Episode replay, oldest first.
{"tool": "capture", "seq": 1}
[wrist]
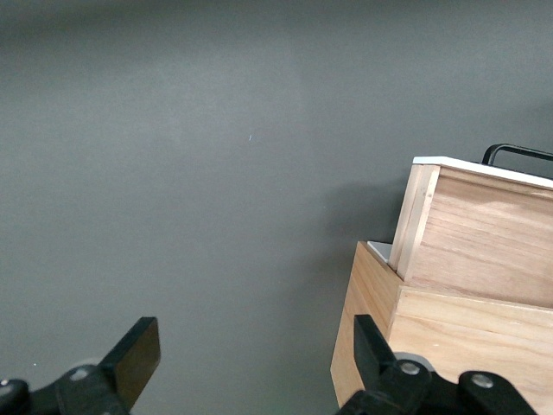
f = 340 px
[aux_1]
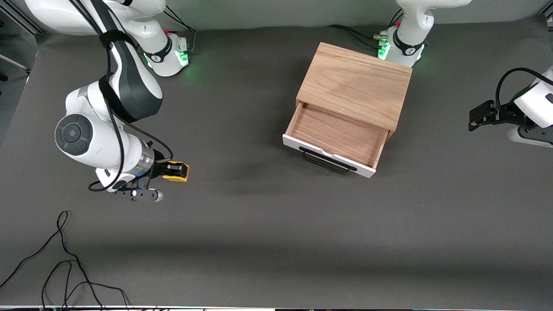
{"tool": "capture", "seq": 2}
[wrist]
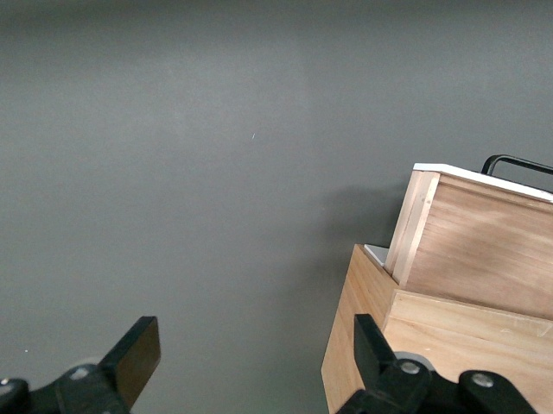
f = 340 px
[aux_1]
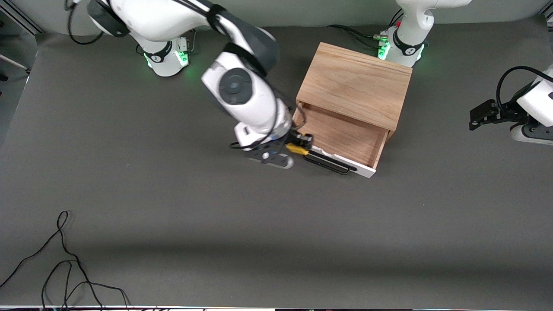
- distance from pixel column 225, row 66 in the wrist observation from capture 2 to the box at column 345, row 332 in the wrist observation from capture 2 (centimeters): 46.7
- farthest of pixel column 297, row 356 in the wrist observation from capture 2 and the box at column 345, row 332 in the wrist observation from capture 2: pixel column 297, row 356 in the wrist observation from capture 2
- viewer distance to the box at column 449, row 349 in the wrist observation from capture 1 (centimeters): 39.0
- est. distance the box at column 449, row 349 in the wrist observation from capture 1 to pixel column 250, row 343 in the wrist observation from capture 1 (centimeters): 35.2
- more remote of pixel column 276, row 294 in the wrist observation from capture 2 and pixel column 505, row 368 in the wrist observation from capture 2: pixel column 276, row 294 in the wrist observation from capture 2
